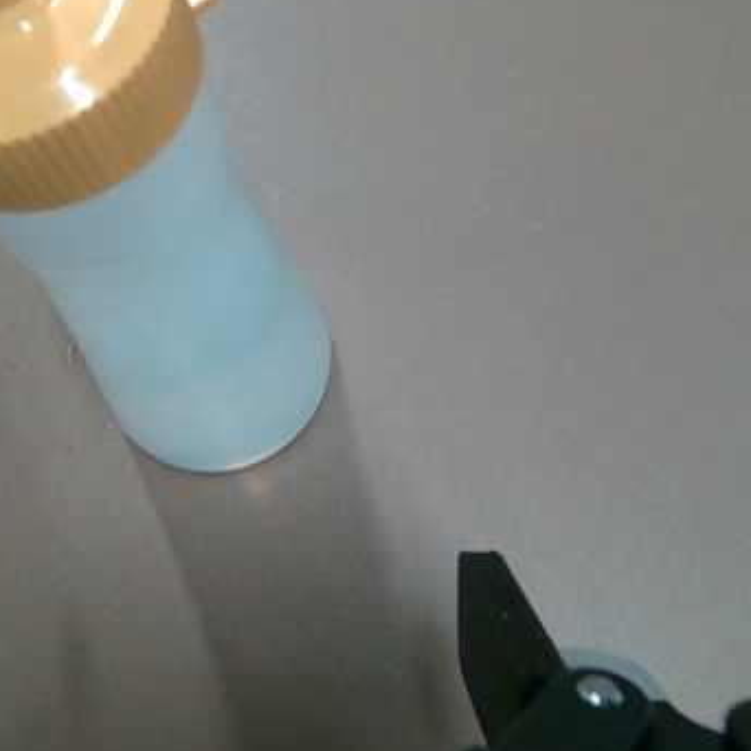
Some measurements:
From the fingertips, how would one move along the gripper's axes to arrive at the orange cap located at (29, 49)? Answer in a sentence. The fingertips will meet the orange cap after a gripper-frame move of 0.02 meters to the left, 0.09 meters up and 0.03 meters back.
